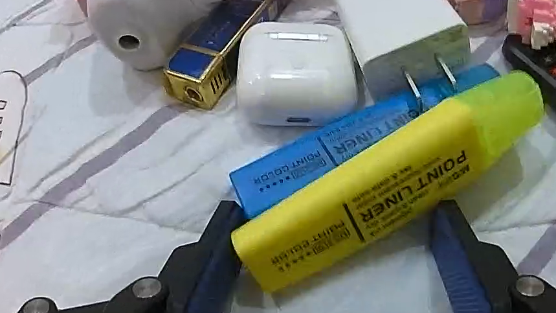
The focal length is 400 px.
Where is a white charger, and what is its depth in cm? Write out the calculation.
Location: (402, 24)
Edges: (351, 44), (450, 4)
Size in pixels = √((450 - 351)² + (44 - 4)²) = 107 px
True size ≈ 3.8 cm
Depth = focal length × true size / size in pixels = 400 × 3.8 / 107 = 14.2 cm
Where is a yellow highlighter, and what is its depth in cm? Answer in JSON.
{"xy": [383, 186], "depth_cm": 10.2}
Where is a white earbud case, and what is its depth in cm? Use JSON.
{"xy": [292, 69], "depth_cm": 13.2}
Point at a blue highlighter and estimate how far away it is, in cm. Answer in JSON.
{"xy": [344, 140], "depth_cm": 12.0}
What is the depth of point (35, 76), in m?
0.148
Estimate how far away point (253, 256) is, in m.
0.096
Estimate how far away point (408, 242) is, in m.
0.112
